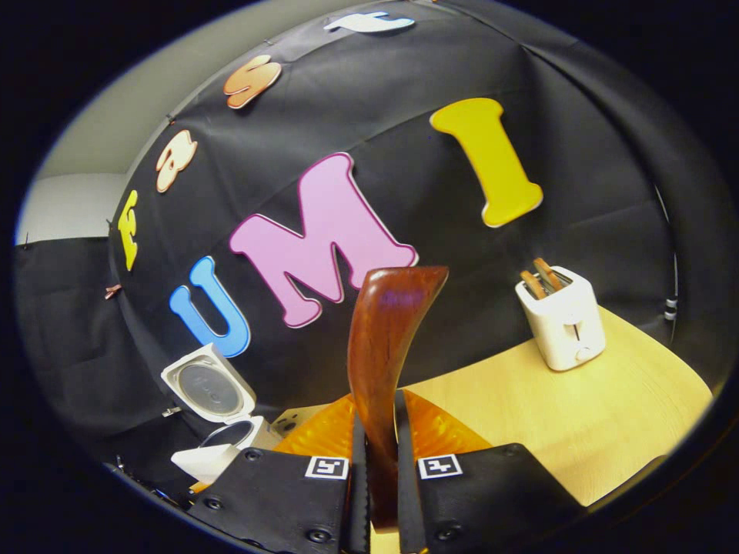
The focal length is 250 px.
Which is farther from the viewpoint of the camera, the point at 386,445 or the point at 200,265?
the point at 200,265

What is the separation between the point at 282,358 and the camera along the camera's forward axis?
61.4 cm

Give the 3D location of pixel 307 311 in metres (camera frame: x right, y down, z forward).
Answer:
(-0.143, 0.089, 0.552)

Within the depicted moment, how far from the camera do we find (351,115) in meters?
0.413

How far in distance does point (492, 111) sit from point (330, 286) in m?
0.539

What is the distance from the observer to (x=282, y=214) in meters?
0.491

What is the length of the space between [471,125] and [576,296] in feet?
1.295

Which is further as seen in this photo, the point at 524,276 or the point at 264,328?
the point at 264,328

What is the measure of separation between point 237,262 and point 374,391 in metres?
0.566

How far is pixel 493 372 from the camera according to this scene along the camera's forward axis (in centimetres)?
48.5

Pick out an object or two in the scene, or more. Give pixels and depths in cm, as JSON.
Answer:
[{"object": "wooden spoon", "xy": [382, 362], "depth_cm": 8.5}]

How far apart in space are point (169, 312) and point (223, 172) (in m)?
0.550

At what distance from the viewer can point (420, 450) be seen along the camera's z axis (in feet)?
0.233

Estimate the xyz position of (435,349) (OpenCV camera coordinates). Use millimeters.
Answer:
(158, 198, 557)

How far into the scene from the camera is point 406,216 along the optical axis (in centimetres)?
45.7

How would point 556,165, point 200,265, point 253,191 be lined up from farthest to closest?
point 200,265
point 253,191
point 556,165

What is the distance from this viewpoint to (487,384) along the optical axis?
45.7 centimetres

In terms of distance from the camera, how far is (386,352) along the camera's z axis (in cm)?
8.5
